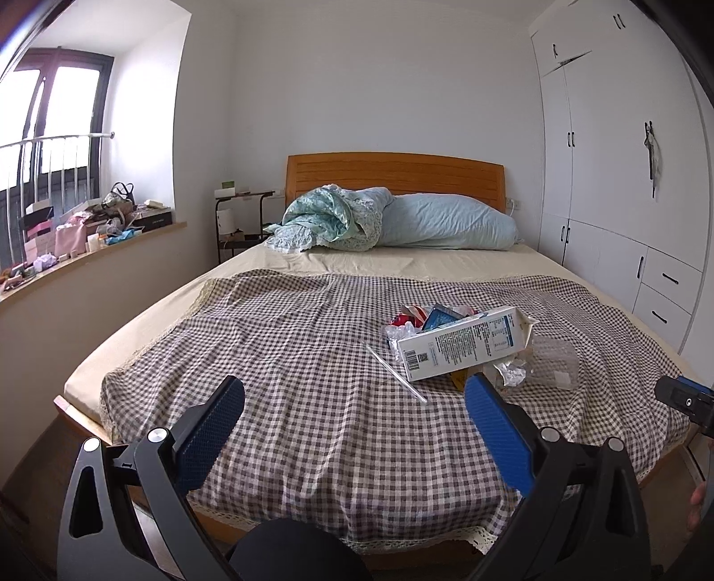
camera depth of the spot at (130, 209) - 1.26 m.
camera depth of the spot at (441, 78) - 1.64 m.
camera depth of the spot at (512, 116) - 1.67 m.
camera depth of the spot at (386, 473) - 0.29 m.
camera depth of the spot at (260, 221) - 1.84 m.
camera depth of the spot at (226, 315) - 0.67 m.
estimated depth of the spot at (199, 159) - 1.63 m.
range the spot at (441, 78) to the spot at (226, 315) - 2.35 m.
